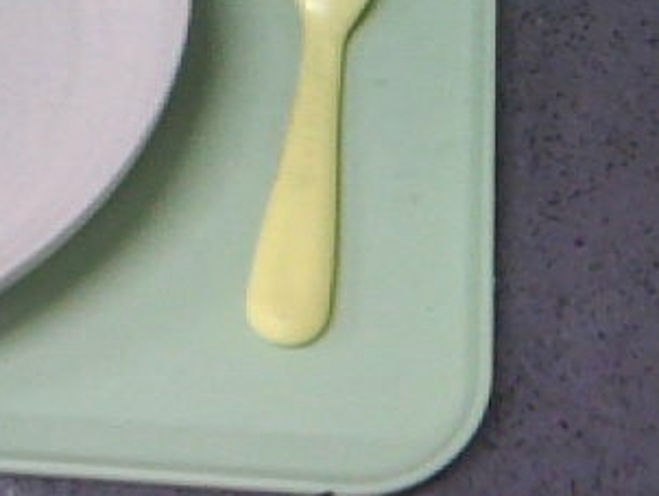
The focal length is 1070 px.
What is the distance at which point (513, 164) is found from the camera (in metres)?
0.313

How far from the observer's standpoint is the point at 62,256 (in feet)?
0.968

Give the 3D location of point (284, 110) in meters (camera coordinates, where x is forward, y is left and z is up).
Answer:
(0.320, 0.013, 0.040)

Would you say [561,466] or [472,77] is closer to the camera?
[561,466]

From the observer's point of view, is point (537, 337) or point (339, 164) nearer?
point (537, 337)

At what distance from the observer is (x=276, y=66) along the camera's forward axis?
327 millimetres

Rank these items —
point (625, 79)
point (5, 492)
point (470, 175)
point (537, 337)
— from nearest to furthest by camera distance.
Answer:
point (5, 492) → point (537, 337) → point (470, 175) → point (625, 79)

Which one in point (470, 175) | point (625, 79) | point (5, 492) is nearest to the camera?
point (5, 492)

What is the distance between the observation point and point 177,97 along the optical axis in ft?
1.057

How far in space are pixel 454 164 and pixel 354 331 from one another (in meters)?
0.060

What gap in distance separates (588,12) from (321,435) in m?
0.161

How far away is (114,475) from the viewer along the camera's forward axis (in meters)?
0.257

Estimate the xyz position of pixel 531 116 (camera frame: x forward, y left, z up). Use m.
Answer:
(0.321, -0.059, 0.038)

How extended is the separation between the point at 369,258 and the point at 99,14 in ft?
0.376

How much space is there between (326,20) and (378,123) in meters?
0.037

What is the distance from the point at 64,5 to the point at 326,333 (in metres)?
0.135

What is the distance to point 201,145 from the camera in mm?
314

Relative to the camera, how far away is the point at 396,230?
30.0 cm

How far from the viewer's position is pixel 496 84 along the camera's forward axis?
0.327 metres

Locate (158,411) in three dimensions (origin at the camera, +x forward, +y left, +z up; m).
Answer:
(0.272, 0.044, -0.042)

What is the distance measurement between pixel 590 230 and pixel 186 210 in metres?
0.113

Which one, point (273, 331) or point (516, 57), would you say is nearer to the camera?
point (273, 331)

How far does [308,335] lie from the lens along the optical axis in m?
0.280
